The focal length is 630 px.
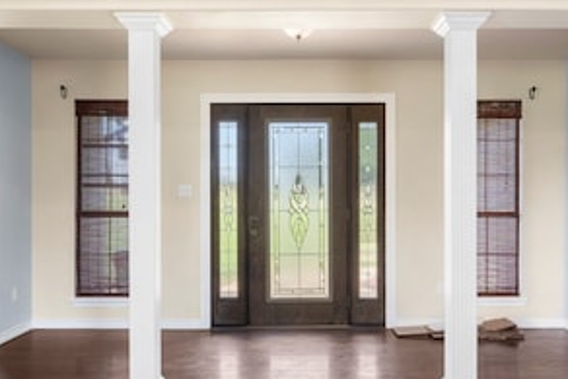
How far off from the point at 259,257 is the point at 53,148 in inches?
88.2

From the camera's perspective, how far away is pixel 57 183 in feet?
19.9

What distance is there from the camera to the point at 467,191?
3546 millimetres

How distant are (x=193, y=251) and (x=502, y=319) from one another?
2.99 meters

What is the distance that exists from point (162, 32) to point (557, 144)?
4.12 metres

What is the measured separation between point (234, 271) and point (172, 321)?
0.78 metres

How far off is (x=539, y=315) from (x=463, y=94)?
3.33 metres

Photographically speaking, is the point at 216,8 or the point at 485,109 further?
the point at 485,109

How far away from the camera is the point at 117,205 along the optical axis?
6.10m

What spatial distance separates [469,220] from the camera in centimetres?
354

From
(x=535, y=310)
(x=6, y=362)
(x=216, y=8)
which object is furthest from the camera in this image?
(x=535, y=310)

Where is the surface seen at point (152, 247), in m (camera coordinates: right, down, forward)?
(-0.75, 0.34, 3.60)

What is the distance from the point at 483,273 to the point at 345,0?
3.54 m

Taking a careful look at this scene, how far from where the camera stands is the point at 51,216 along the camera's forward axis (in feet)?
19.9

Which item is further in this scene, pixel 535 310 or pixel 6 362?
pixel 535 310

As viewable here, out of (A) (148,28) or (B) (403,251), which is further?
(B) (403,251)

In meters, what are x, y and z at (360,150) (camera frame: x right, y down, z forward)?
(0.74, -0.36, 6.02)

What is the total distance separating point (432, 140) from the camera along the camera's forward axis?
6.00 m

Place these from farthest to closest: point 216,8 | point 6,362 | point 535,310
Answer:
point 535,310, point 6,362, point 216,8

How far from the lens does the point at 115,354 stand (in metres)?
4.99

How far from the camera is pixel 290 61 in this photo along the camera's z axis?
5.98 metres

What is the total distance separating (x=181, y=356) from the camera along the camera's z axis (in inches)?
194

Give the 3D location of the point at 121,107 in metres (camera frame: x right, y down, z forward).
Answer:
(-1.54, -0.77, 6.05)
